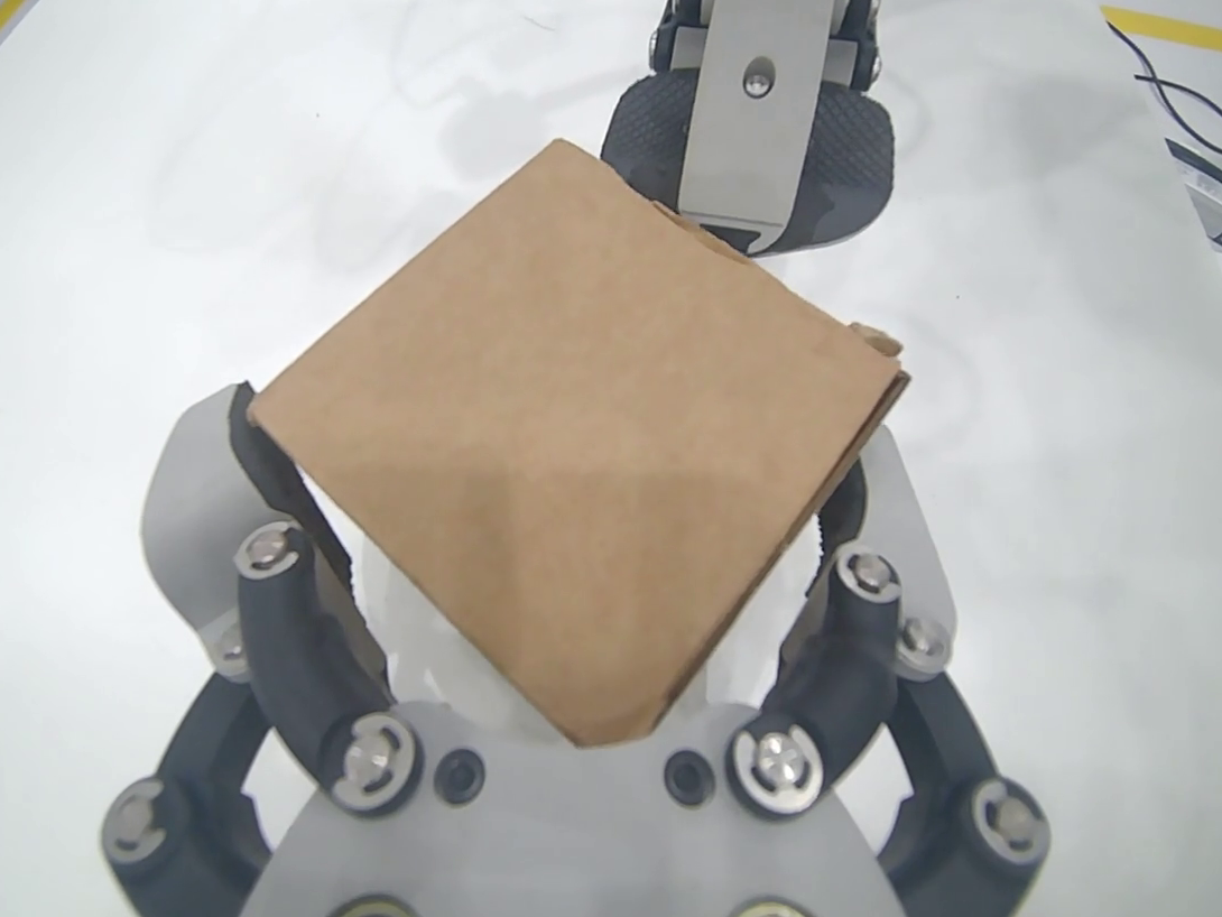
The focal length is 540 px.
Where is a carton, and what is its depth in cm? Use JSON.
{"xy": [582, 450], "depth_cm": 8.5}
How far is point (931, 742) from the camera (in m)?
0.07
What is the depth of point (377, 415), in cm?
8.7
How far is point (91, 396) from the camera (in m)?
0.18
